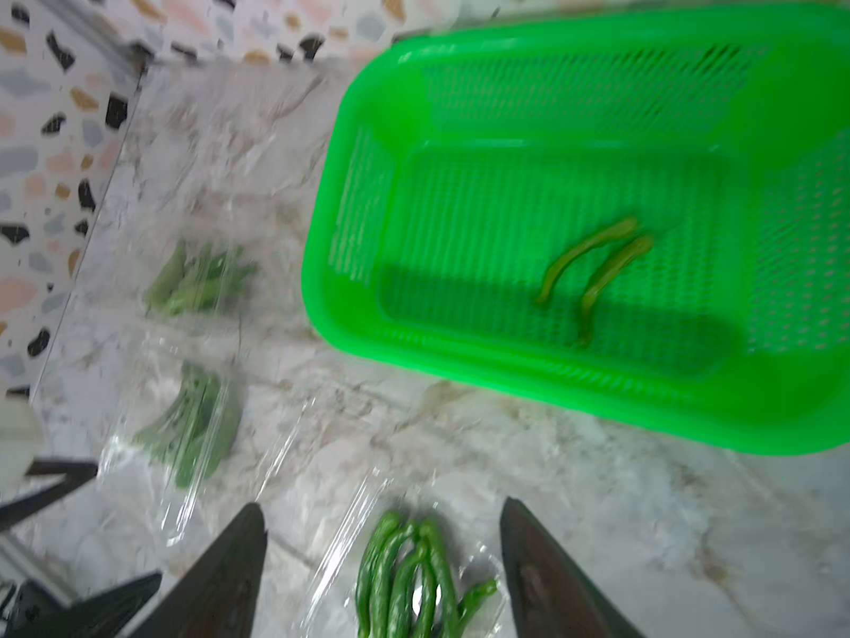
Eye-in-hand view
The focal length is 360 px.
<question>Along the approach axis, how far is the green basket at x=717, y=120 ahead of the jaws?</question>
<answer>approximately 0.263 m</answer>
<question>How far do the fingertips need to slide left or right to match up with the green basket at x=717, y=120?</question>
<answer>right by 0.267 m</answer>
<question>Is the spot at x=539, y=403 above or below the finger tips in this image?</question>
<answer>above</answer>
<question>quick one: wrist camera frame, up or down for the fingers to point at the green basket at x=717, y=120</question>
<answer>up</answer>
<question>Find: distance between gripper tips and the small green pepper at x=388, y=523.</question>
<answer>approximately 0.267 m</answer>
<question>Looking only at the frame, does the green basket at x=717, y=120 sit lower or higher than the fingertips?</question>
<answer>higher</answer>
